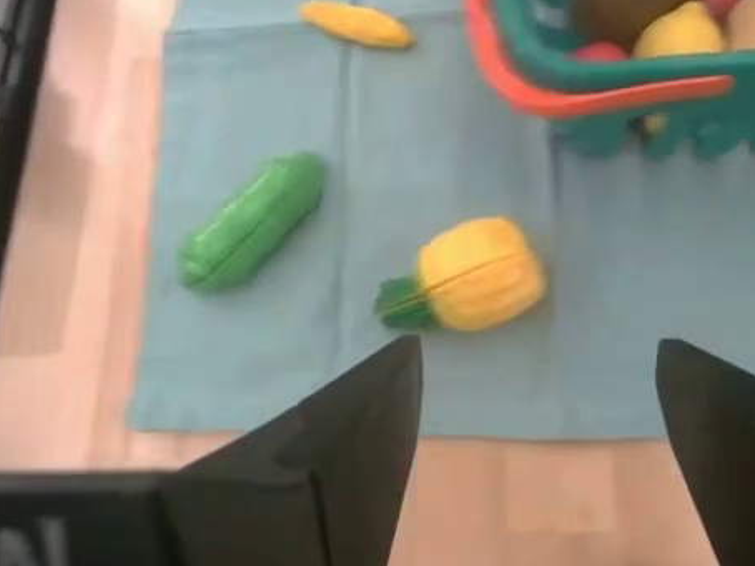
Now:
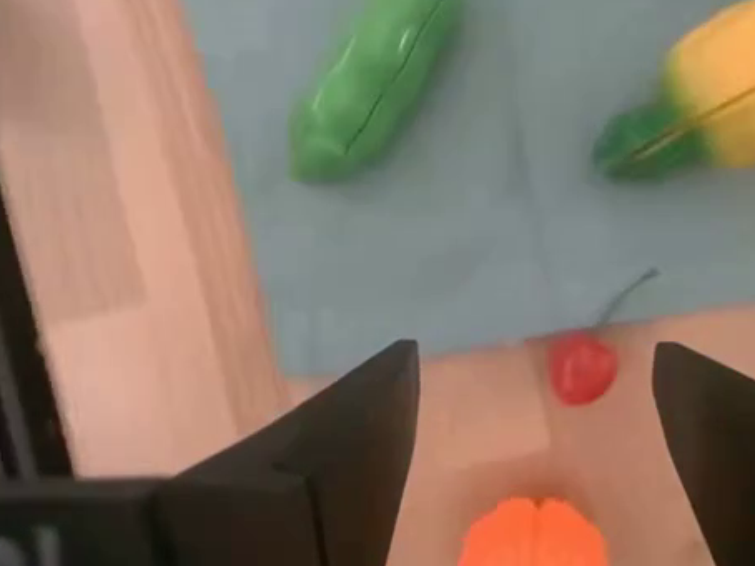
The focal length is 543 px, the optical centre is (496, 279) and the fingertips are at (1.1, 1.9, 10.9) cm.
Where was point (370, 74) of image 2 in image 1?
[234, 228]
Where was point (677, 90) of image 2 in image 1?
[416, 271]
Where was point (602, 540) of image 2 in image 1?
out of view
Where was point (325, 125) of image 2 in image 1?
[197, 256]
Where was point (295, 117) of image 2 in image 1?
[183, 247]
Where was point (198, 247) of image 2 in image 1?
[110, 324]
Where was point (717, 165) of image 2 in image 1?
[444, 327]
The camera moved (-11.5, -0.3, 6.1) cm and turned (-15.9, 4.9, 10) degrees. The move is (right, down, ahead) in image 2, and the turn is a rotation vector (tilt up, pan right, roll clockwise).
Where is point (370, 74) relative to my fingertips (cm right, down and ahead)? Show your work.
Match in image 1: (234, 228)
Lens distortion: small
Without the rotation = (234, 228) rotated by (15.9, -4.9, -10) degrees = (137, 119)
Disparity in x = 137 − 370 = -233 px
Pixels from centre = 137 − 496 = -359 px
Depth = (focal length × move right − pixels from centre × move ahead) ÷ disparity = (543 × (-11.5) − (-359) × 6.1) ÷ (-233) = (-6244.5 − (-2189.9)) ÷ (-233) = -4054.6 ÷ (-233) = 17.4 cm
Right of the camera = (x − centre x) × depth ÷ focal length = (370 − 496) × 17.4 ÷ 543 = -4.0 cm
Down from the camera = (y − centre y) × depth ÷ focal length = (74 − 279) × 17.4 ÷ 543 = -6.6 cm
From the fingertips = (right, down, depth) − fingertips = (-4.0, -6.6, 17.4) − (1.1, 1.9, 10.9) = (-5.1, -8.5, 6.5) cm
Between the fingers? no
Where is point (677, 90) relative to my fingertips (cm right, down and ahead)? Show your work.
Match in image 1: (416, 271)
Lens distortion: small
Without the rotation = (416, 271) rotated by (15.9, -4.9, -10) degrees = (350, 134)
Disparity in x = 350 − 677 = -327 px
Pixels from centre = 350 − 496 = -146 px
Depth = (focal length × move right − pixels from centre × move ahead) ÷ disparity = (543 × (-11.5) − (-146) × 6.1) ÷ (-327) = (-6244.5 − (-890.6)) ÷ (-327) = -5353.9 ÷ (-327) = 16.4 cm
Right of the camera = (x − centre x) × depth ÷ focal length = (677 − 496) × 16.4 ÷ 543 = 5.5 cm
Down from the camera = (y − centre y) × depth ÷ focal length = (90 − 279) × 16.4 ÷ 543 = -5.7 cm
From the fingertips = (right, down, depth) − fingertips = (5.5, -5.7, 16.4) − (1.1, 1.9, 10.9) = (4.4, -7.6, 5.5) cm
Between the fingers? no
